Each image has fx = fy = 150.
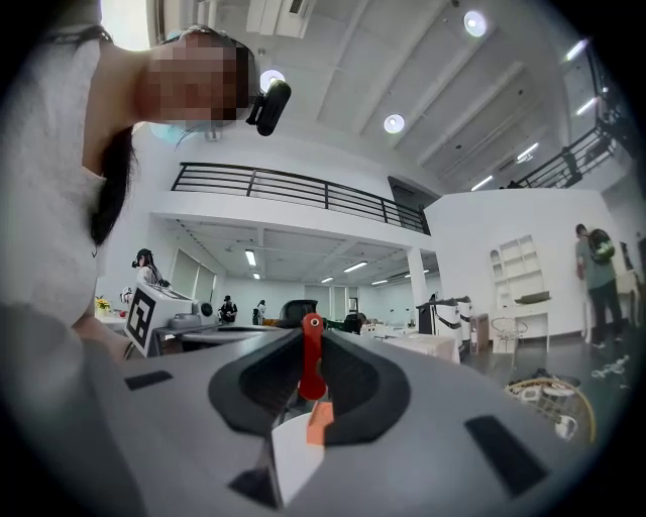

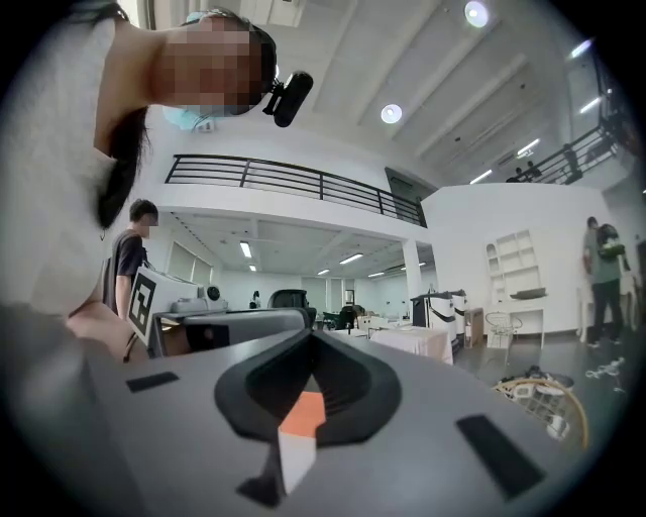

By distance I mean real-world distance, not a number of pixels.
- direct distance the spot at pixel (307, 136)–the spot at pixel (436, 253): 427 cm
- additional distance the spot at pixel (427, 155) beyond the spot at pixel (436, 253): 82 cm
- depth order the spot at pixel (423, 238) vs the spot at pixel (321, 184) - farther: the spot at pixel (423, 238)
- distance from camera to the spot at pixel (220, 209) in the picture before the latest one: 210 cm
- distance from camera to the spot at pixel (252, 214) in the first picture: 225 cm
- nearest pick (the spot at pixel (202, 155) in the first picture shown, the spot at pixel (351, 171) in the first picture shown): the spot at pixel (202, 155) in the first picture shown
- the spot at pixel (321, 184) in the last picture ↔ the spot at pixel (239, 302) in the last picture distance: 492 cm
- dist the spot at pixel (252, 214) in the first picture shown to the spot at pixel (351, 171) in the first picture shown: 274 cm
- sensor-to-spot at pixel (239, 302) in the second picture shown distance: 522 cm
